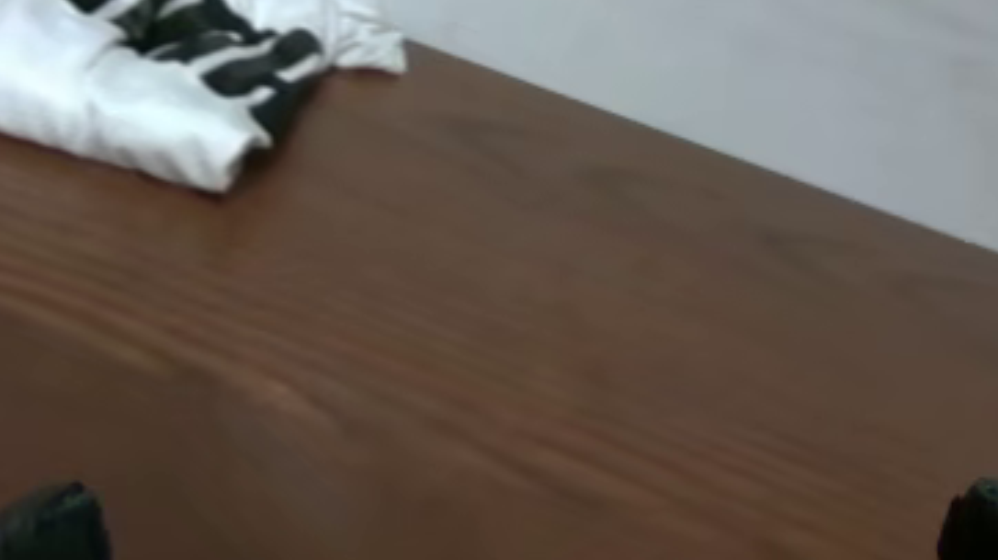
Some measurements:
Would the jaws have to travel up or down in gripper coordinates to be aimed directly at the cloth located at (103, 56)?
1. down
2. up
1
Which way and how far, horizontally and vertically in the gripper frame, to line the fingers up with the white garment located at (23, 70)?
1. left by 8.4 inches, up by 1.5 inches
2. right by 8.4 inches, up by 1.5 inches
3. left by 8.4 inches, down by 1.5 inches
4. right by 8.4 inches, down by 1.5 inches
3
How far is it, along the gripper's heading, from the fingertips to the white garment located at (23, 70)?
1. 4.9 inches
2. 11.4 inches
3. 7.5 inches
2
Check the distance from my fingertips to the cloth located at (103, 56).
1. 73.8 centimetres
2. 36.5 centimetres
2
